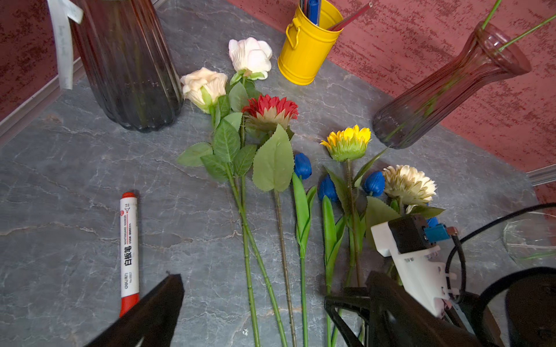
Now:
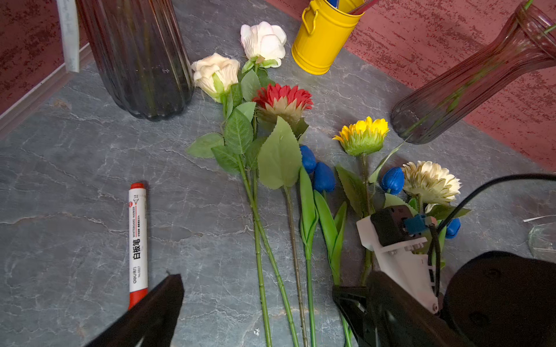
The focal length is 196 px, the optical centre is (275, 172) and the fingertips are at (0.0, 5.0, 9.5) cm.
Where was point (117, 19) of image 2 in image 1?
[109, 40]
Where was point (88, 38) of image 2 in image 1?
[81, 56]
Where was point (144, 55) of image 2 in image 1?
[135, 71]
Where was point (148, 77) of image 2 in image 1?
[138, 91]
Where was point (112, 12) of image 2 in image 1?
[104, 35]
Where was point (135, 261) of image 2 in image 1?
[126, 267]
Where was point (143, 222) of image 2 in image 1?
[134, 230]
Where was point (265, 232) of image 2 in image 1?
[253, 236]
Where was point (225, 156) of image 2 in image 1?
[214, 164]
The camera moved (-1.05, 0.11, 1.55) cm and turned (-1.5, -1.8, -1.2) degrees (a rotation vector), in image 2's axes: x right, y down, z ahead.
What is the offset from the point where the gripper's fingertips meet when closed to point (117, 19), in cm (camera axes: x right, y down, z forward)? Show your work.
Same point in image 1: (109, 40)
Lens distortion: small
Without the rotation = (109, 40) rotated by (1.5, 1.8, 1.2) degrees = (119, 33)
Shift in y = 33 − 19 = 14 px
Pixels from centre = 33 − 172 = -139 px
Depth = (focal length × move down − pixels from centre × move ahead) ÷ shift = (196 × 0.11 − (-139) × 1.55) ÷ 14 = (21.56 − (-215.45)) ÷ 14 = 237.01 ÷ 14 = 16.9 cm
Right of the camera ≈ -13.7 cm
Down from the camera ≈ -12.5 cm
From the fingertips = (right, down, depth) − fingertips = (-13.7, -12.5, 16.9) − (0.0, 5.0, 9.5) = (-13.7, -17.5, 7.4) cm
If I closed now, would that point be between the fingertips? no
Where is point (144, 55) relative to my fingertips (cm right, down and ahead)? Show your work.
Same point in image 1: (135, 71)
Lens distortion: small
Without the rotation = (135, 71) rotated by (1.5, 1.8, 1.2) degrees = (144, 64)
Shift in y = 64 − 55 = 9 px, too small to triangulate
Estimated depth ≈ 19.6 cm
Right of the camera ≈ -13.1 cm
Down from the camera ≈ -11.0 cm
From the fingertips = (right, down, depth) − fingertips = (-13.1, -11.0, 19.6) − (0.0, 5.0, 9.5) = (-13.1, -16.0, 10.1) cm
If I closed now, would that point be between the fingertips? no
